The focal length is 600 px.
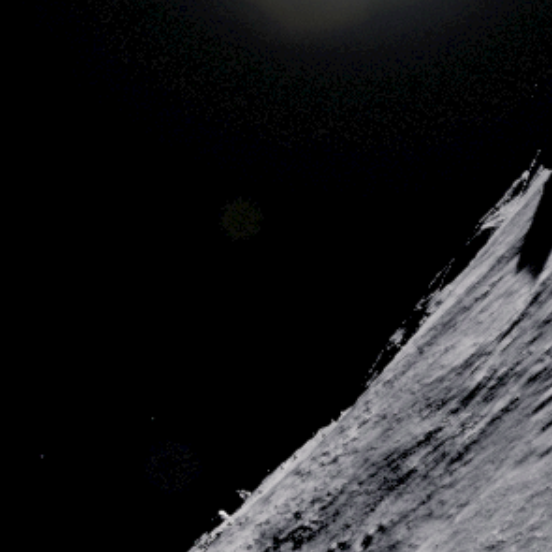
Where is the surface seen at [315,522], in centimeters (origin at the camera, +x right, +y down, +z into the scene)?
(179, 1184, 2785)

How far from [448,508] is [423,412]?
502 inches

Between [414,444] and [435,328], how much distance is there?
20160 millimetres

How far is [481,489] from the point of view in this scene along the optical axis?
1296cm

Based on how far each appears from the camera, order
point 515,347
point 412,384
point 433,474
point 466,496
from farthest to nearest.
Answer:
1. point 412,384
2. point 515,347
3. point 433,474
4. point 466,496

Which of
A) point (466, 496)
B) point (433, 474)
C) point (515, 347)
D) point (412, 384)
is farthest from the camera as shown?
point (412, 384)

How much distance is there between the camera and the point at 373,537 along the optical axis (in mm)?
18759

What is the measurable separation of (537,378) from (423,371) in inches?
747

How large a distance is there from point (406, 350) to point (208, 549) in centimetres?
2582

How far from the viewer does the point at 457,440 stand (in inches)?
708

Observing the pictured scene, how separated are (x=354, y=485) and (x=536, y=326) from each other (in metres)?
11.9

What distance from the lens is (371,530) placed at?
19.7 metres

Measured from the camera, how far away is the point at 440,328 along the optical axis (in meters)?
40.5

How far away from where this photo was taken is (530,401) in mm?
14321

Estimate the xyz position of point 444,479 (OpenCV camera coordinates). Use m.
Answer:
(4.44, 5.54, 16.19)

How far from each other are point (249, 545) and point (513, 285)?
75.5ft

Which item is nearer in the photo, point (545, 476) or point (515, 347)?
point (545, 476)

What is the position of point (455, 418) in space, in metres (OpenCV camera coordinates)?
(6.10, 5.03, 21.12)

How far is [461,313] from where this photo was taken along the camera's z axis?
3831 centimetres

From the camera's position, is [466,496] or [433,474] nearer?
[466,496]

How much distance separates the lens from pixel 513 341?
2120cm

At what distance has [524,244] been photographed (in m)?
37.8
